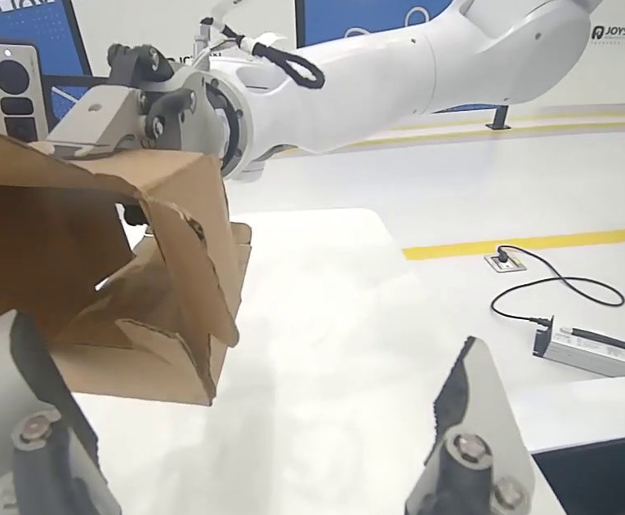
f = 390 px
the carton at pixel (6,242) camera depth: 5.5 in
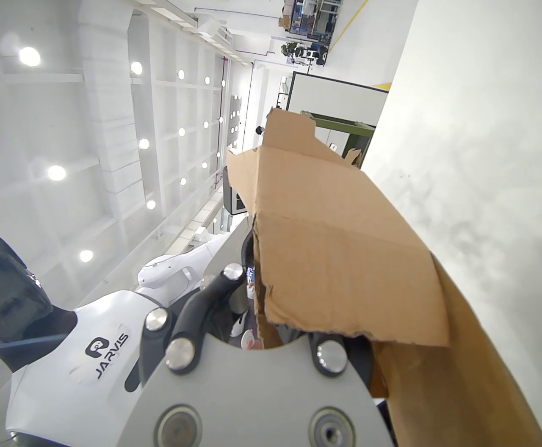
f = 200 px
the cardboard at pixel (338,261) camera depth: 3.0 in
